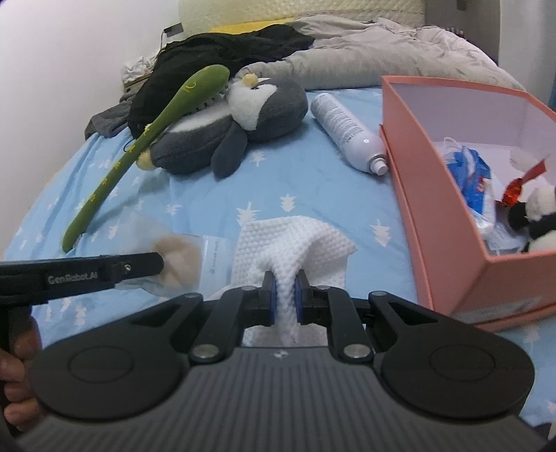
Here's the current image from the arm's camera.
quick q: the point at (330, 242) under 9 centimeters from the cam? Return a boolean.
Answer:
False
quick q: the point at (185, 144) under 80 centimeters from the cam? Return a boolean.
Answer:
True
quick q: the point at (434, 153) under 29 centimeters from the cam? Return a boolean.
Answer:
True
